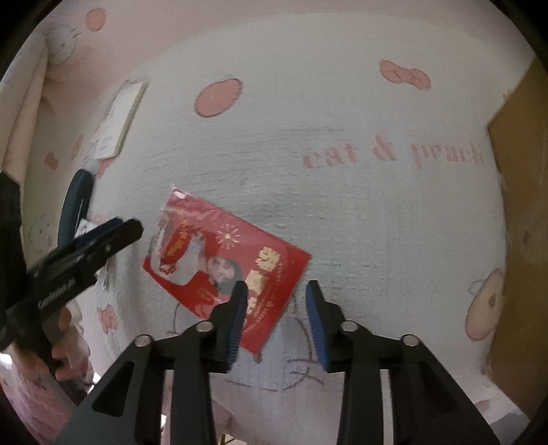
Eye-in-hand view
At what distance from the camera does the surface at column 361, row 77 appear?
13.6 cm
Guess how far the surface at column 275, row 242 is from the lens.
14.6 cm
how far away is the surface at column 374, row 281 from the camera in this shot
12.6 cm
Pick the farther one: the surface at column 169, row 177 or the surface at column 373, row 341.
The surface at column 169, row 177
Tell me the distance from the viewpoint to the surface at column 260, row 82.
16.3 cm
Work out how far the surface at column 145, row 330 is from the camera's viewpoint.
17.4 cm
